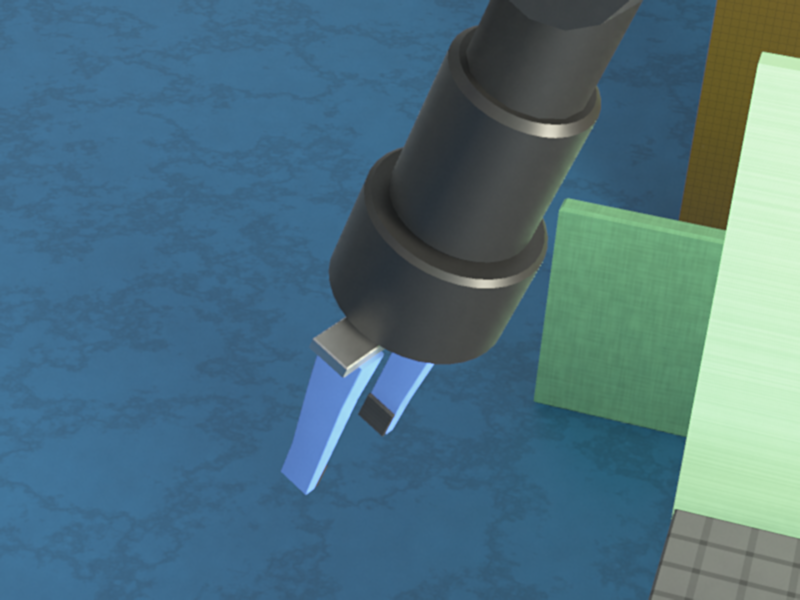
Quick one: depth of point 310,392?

27.7 in.

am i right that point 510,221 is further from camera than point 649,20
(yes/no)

No.

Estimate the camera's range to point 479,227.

24.9 in.

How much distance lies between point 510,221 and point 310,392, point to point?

4.7 in.

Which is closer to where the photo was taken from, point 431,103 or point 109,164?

Point 431,103.

